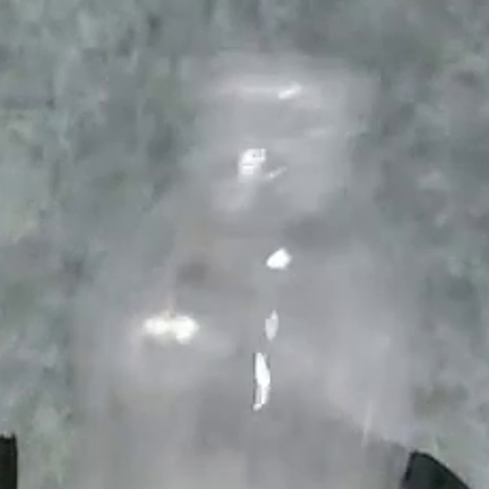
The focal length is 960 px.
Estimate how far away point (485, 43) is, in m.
0.130
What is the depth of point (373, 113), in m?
0.134
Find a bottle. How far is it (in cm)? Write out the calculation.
Location: (243, 373)
Opposite edges: (85, 440), (405, 452)
Span in the image = √((405 - 85)² + (452 - 440)²) = 320 px
Physical span ≈ 5.0 cm
Distance = focal length · physical span / span in the image = 960 · 5.0 / 320 = 15.0 cm
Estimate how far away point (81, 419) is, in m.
0.152
